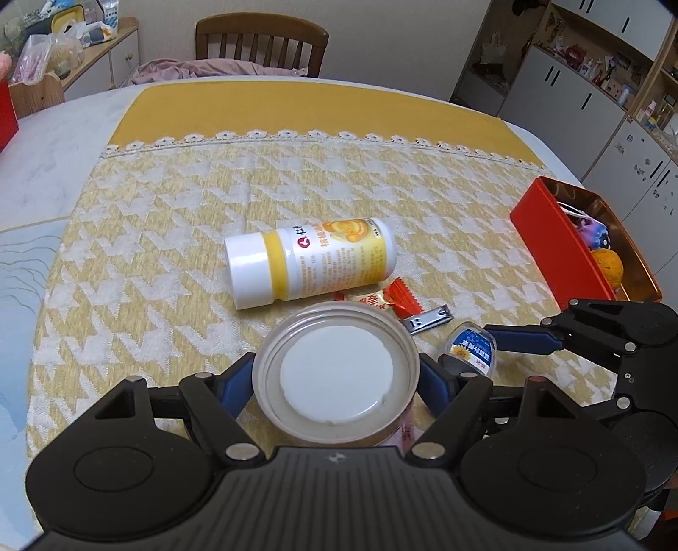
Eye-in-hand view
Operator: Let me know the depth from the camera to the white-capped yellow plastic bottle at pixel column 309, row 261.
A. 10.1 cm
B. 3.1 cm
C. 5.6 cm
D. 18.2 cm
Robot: D
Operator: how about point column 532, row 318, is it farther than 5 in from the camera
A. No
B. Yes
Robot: B
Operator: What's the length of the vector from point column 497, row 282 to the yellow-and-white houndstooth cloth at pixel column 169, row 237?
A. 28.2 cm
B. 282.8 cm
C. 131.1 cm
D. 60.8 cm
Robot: A
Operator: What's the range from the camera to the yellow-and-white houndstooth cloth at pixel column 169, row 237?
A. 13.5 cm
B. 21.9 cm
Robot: B
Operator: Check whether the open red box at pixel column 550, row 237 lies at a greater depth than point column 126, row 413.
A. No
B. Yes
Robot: B
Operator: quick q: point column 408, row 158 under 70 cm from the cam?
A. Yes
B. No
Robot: A
